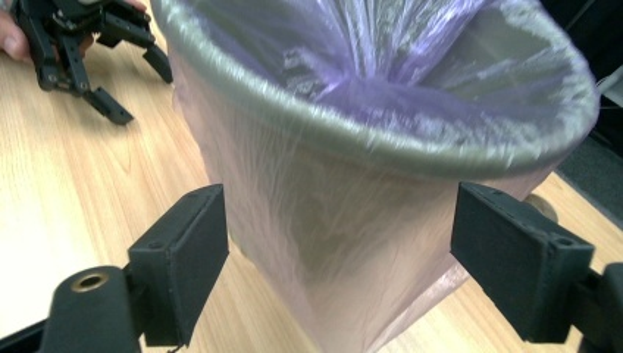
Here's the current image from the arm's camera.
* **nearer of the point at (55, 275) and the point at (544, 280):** The point at (544, 280).
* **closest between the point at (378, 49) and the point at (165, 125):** The point at (378, 49).
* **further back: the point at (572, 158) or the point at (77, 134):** The point at (572, 158).
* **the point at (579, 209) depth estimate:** 15.7 in.
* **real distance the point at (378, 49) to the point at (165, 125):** 9.0 in.
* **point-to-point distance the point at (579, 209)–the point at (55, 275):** 21.7 in.
